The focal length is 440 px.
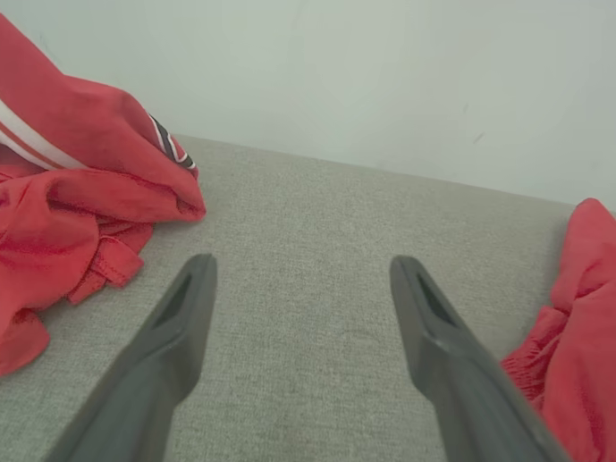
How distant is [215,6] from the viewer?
53.6 cm

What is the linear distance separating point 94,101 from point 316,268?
15.4 centimetres

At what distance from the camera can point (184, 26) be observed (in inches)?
21.49

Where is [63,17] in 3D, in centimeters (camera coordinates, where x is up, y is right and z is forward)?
(27.2, -31.0, 53.7)

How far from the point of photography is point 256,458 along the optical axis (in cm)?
16.9

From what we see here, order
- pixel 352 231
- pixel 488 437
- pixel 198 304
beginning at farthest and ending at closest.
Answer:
pixel 352 231 > pixel 198 304 > pixel 488 437

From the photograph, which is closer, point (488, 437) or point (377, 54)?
point (488, 437)

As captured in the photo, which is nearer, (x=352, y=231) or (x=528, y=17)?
(x=352, y=231)

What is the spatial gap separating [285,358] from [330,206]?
15.7cm

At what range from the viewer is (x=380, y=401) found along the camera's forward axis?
198mm

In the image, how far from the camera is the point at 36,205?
0.194 meters

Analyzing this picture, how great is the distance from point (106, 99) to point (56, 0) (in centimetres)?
42.6

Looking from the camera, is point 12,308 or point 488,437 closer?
point 488,437

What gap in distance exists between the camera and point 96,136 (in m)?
0.228

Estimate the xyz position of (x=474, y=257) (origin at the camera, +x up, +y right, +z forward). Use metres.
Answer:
(-0.019, 0.117, 0.313)

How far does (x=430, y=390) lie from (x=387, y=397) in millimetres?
126

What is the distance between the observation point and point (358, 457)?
0.176 metres

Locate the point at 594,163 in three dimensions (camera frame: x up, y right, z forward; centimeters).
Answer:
(9.8, 41.1, 64.2)

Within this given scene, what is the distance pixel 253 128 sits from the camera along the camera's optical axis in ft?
2.005

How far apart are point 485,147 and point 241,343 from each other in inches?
20.97

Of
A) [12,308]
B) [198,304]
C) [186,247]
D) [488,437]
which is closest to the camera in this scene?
[488,437]

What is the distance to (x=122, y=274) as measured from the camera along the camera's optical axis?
0.727ft

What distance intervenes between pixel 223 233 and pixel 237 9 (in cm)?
37.5
